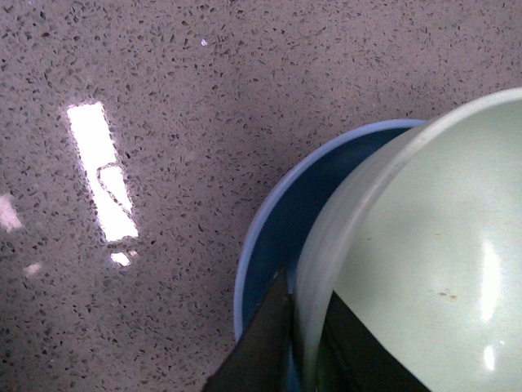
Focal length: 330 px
Input: Where does the green bowl located at (x=432, y=246) sit laterally compared with the fingertips (centimeters)? Round it. Count left as positive.
Output: -6
Input: How much more forward travel do the fingers need to be level with the green bowl located at (x=432, y=246) (centimeters)? Round it.
Output: 3
